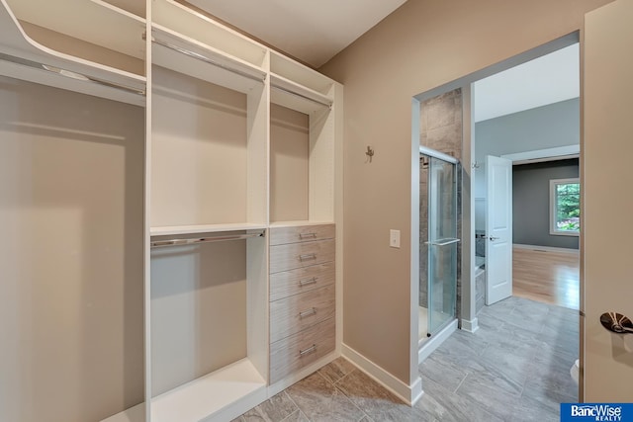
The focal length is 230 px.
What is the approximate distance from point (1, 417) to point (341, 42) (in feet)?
10.5

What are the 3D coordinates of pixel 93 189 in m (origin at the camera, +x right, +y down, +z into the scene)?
(-1.29, -0.13, 1.34)

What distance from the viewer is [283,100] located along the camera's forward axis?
196 centimetres

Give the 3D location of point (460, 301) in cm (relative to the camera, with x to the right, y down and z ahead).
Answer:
(167, 106, 270)

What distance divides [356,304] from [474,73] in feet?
6.08

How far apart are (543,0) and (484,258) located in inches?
123

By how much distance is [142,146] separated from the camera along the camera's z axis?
4.84 ft

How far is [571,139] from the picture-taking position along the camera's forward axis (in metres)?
3.71

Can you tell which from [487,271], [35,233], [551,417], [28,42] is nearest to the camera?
[28,42]

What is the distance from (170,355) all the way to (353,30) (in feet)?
9.20

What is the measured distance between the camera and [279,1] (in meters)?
1.61

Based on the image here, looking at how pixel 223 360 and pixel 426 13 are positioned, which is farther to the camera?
pixel 223 360

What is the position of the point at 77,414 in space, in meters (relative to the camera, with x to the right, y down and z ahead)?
(-1.35, 1.15, 1.31)

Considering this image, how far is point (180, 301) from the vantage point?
1616 millimetres

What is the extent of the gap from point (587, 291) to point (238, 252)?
76.7 inches

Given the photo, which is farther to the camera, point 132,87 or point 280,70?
point 280,70

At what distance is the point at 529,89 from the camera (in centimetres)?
346

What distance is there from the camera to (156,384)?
5.05ft

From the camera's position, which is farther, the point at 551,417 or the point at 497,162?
the point at 497,162

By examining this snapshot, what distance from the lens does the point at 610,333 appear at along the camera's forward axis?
87cm

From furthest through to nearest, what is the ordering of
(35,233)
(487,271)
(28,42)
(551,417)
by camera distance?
1. (487,271)
2. (551,417)
3. (35,233)
4. (28,42)

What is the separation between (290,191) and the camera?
7.10 ft

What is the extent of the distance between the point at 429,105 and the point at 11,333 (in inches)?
156
